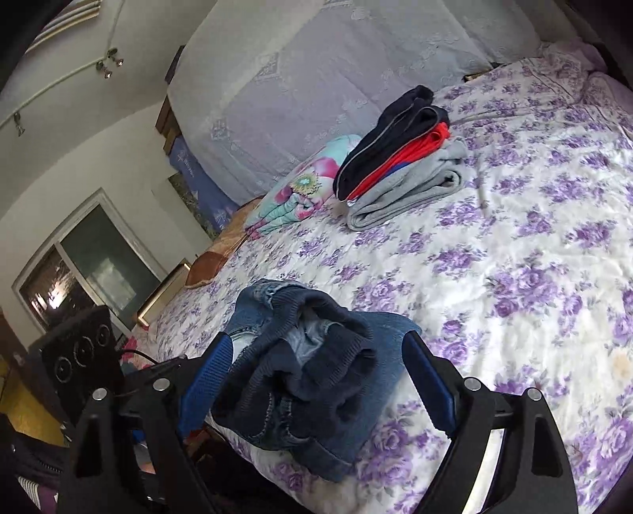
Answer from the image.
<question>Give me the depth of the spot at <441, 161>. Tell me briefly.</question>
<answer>Depth: 324 mm.</answer>
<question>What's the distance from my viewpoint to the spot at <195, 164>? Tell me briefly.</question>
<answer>It's roughly 1514 mm from the lens.</answer>
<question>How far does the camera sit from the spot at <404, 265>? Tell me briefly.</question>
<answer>Around 274 mm.</answer>
